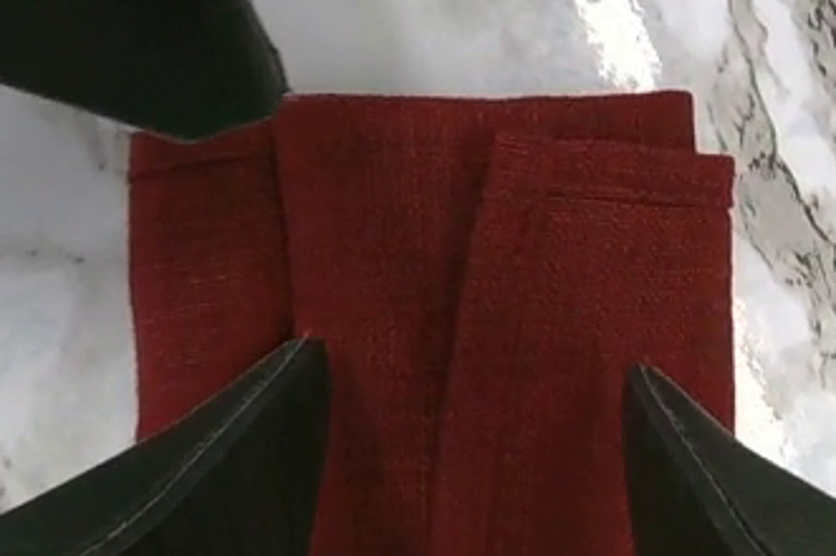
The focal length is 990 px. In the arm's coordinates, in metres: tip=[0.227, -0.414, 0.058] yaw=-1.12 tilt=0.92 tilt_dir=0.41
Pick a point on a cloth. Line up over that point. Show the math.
Cloth: at (486, 256)
Going straight down, the gripper lands at: (463, 381)
Error right in the picture ≈ 0.004 m
Error up in the picture ≈ 0.022 m
Picture right, in the arm's axes = (cos(yaw), sin(yaw)) = (cos(-1.12), sin(-1.12)) = (0.436, -0.900)
Picture up, in the arm's axes = (-sin(yaw), cos(yaw)) = (0.900, 0.436)
Move = error right × picture right + error up × picture up = 0.004 × (0.436, -0.900) + 0.022 × (0.900, 0.436) = (0.022, 0.006) m
Goal = tip + move = (0.227, -0.414) + (0.022, 0.006) = (0.249, -0.408) m
Length of the move = √(0.022² + 0.006²) = 0.023 m
Lined up to begin with (within 0.02 m)? 0.023 ≥ 0.02, so no
